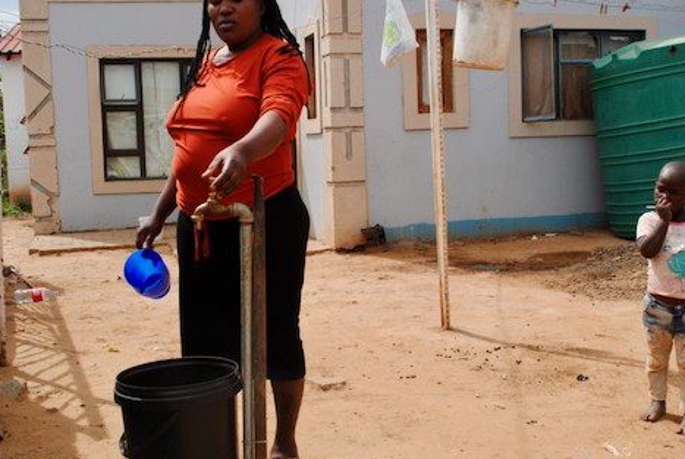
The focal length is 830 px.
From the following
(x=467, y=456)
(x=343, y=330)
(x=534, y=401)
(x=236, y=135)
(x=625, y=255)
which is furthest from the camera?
(x=625, y=255)

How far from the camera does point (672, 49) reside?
29.6ft

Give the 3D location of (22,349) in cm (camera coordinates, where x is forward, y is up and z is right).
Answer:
(535, -78, -208)

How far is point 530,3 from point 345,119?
9.01ft

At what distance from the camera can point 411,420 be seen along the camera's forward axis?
384cm

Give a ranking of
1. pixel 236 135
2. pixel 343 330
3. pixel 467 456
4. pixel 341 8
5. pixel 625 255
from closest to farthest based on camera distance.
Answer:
pixel 236 135 < pixel 467 456 < pixel 343 330 < pixel 625 255 < pixel 341 8

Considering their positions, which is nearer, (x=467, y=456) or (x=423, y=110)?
(x=467, y=456)

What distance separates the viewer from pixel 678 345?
3.60m

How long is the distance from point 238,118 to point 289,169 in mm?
263

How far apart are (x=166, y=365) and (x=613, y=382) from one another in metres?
2.76

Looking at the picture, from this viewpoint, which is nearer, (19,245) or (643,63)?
(643,63)

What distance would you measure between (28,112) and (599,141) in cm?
771

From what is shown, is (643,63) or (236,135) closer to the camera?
(236,135)

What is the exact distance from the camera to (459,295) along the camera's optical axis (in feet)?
23.0

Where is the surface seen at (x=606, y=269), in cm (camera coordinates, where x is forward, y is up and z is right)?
(772, -37, 245)

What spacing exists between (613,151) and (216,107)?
799 cm

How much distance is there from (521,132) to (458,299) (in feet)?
13.6

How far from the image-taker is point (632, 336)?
17.6ft

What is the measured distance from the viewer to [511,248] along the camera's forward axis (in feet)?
31.5

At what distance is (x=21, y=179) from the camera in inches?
782

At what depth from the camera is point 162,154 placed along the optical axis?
12442mm

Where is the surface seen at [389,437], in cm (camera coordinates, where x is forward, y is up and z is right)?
(361, -91, 20)

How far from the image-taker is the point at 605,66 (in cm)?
967
